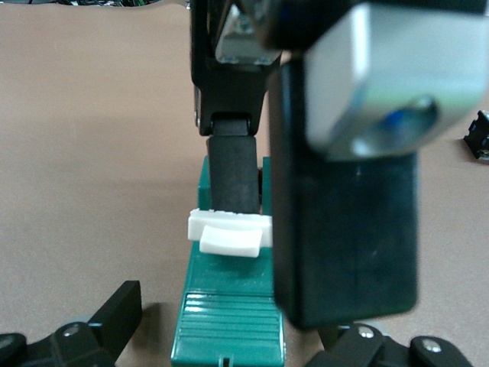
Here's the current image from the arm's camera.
How far left or right of the fingertips is the load switch at (x=229, y=306)? Answer in millimetres. Leave out the unit. Count right as positive. 3
distance camera the load switch at (x=229, y=306)
Answer in millimetres. Leave out the unit. 122
